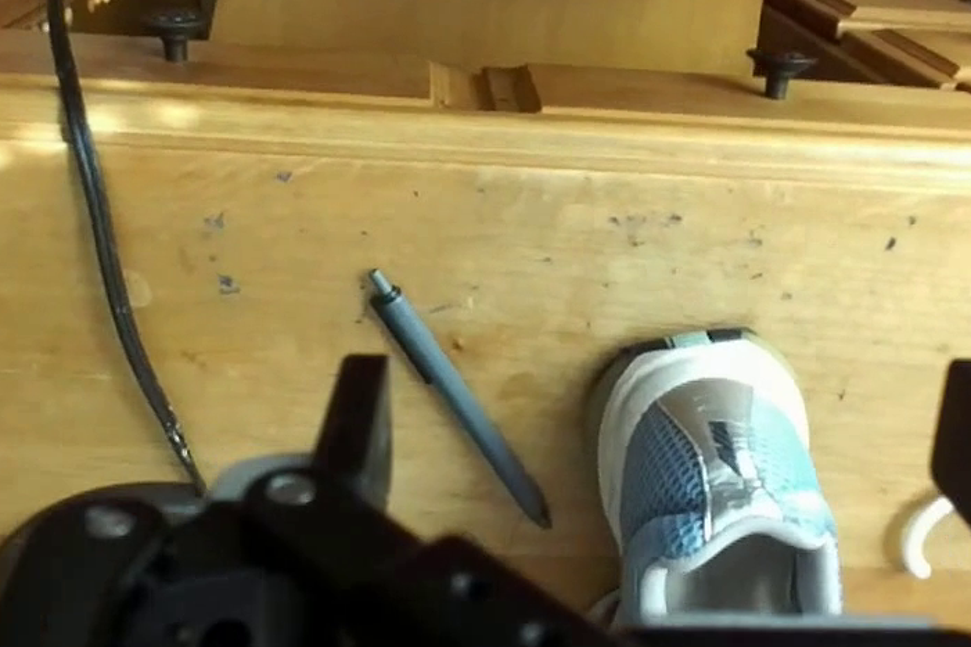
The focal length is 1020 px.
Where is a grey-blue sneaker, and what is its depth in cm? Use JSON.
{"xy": [716, 510], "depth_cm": 32.8}
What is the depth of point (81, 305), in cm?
38.6
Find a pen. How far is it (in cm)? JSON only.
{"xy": [402, 323], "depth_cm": 38.8}
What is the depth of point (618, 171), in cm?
37.5
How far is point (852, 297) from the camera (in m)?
0.402
